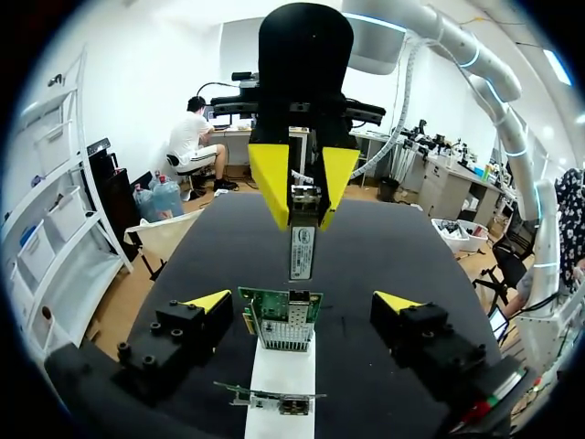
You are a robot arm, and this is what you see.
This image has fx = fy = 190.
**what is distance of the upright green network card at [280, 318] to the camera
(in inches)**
6.2in

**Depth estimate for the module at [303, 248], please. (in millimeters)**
122mm

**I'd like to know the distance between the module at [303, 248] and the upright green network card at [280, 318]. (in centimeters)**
8.1cm

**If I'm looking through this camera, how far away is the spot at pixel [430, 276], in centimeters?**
33.9cm

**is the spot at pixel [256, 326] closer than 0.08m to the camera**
no

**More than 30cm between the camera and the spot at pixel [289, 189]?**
no

